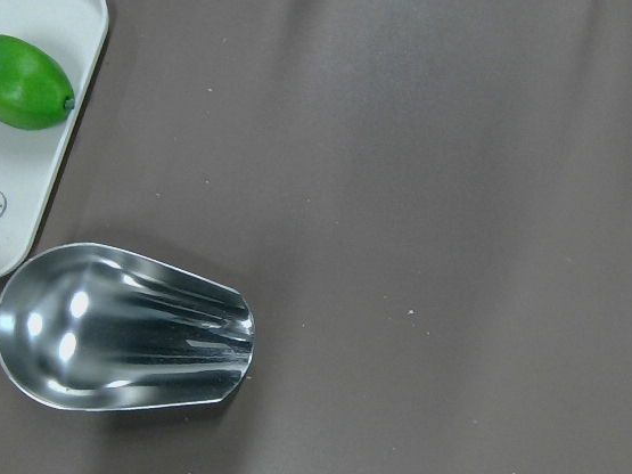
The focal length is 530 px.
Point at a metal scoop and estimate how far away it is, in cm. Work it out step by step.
Location: (103, 327)
Edge pixels: (95, 244), (95, 409)
Span in pixels = 409 - 244 = 165 px
True span ≈ 10.1 cm
Depth = focal length × true span / span in pixels = 530 × 10.1 / 165 = 32.4 cm
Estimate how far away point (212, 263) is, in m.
0.350
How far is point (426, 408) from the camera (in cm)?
34.0
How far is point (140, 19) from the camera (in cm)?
36.6
